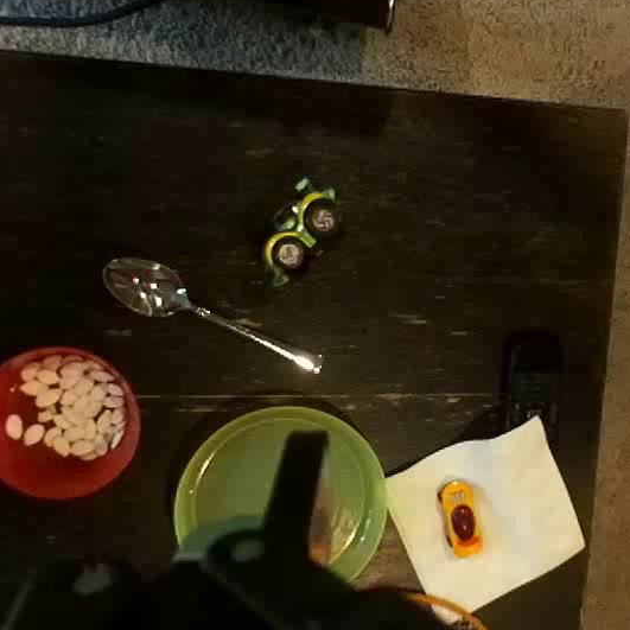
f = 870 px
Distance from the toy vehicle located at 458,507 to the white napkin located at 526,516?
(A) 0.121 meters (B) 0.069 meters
(B) 0.069 meters

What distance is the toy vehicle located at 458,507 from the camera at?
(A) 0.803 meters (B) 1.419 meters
(A) 0.803 meters

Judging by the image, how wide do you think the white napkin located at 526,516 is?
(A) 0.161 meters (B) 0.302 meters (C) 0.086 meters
(A) 0.161 meters

